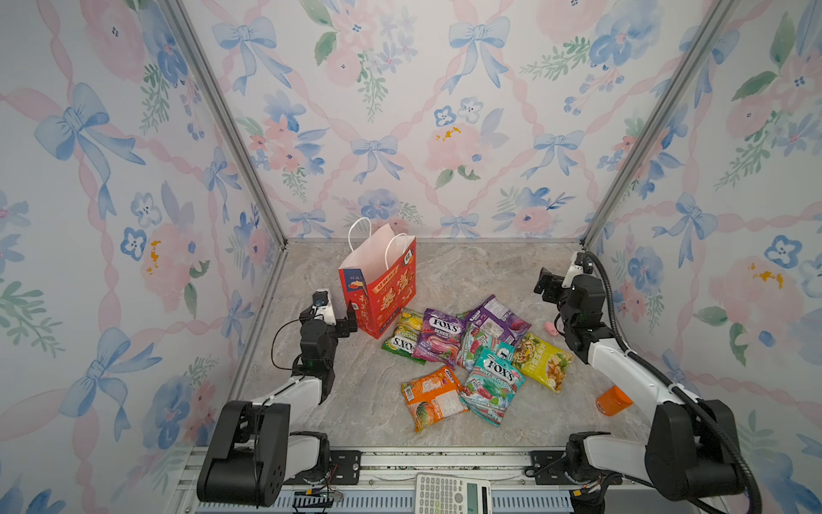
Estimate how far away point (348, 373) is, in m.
0.905
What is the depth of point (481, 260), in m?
1.178
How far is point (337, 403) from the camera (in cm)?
85.3
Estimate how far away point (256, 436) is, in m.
0.475
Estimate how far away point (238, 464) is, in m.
0.423
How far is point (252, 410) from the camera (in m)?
0.478
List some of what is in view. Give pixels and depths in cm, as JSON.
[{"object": "orange snack packet", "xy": [431, 397], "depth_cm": 83.3}]
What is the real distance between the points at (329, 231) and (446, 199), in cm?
47.0
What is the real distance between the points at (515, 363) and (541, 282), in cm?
25.8
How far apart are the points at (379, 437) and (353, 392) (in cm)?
13.7
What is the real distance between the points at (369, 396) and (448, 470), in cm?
26.4
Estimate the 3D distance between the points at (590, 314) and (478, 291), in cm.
45.7
